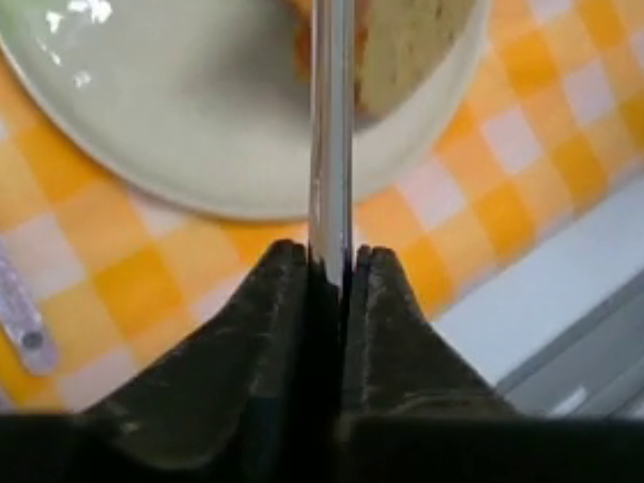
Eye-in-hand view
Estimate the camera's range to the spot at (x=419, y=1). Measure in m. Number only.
0.299
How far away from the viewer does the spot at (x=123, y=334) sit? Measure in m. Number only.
0.314
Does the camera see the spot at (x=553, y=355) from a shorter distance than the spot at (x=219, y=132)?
no
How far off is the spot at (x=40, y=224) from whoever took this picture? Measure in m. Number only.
0.301
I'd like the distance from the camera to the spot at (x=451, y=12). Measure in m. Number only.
0.334
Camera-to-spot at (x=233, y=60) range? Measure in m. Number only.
0.331
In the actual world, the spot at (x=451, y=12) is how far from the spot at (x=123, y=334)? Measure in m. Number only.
0.167
